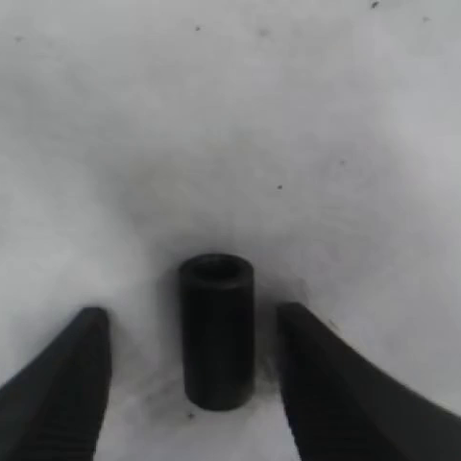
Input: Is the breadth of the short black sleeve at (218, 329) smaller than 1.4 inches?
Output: yes
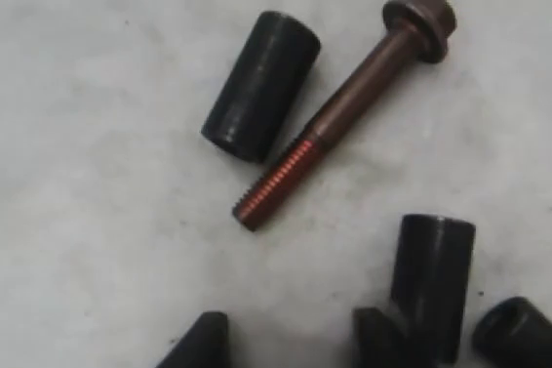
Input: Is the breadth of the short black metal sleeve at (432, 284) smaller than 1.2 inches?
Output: yes
